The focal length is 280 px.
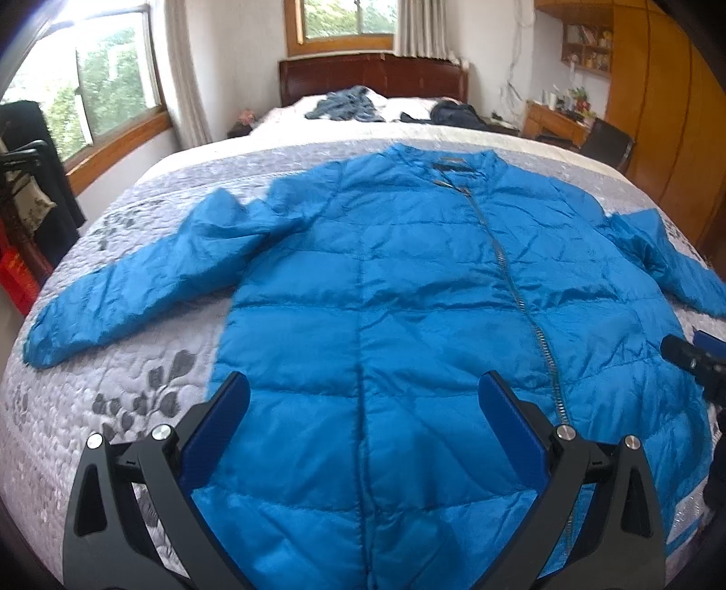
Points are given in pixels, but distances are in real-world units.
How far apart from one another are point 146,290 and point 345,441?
23.0cm

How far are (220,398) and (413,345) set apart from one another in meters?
0.119

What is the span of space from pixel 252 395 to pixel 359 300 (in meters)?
0.097

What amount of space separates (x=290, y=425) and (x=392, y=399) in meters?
0.058

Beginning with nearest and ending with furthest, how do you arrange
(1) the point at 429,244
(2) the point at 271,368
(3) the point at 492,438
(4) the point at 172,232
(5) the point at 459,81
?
(3) the point at 492,438 < (2) the point at 271,368 < (1) the point at 429,244 < (4) the point at 172,232 < (5) the point at 459,81

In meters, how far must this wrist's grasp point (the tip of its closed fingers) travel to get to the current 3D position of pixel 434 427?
0.050

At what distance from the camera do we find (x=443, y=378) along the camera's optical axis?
154mm

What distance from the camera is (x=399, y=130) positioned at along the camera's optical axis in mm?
551

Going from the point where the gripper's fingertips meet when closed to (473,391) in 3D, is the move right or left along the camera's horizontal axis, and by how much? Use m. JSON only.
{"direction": "right", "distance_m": 0.064}

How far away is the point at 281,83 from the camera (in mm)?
1973

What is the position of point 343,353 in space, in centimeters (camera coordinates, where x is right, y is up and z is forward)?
(-1.3, -3.3, 16.9)

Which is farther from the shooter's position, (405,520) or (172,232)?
(172,232)

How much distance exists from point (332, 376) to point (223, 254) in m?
0.138

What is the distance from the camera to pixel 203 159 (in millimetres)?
522

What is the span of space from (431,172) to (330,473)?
1.215 ft

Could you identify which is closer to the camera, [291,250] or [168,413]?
[168,413]

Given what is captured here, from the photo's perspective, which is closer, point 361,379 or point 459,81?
point 361,379

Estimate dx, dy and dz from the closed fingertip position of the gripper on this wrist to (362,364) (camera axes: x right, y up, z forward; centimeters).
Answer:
(-0.1, -0.4, 3.3)

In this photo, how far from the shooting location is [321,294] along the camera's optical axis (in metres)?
0.203

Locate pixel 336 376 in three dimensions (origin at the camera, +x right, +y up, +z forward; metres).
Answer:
(-0.016, -0.045, 0.159)

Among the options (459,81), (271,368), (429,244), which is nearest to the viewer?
(271,368)

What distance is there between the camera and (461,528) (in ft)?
0.327

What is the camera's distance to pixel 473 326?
0.584 ft

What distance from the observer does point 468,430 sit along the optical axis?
133 millimetres

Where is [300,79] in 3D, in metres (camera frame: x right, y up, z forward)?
(-0.599, 2.049, 1.958)

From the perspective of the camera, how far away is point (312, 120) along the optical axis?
1.783 metres

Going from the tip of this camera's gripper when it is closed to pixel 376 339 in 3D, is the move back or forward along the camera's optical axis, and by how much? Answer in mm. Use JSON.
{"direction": "forward", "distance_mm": 45}
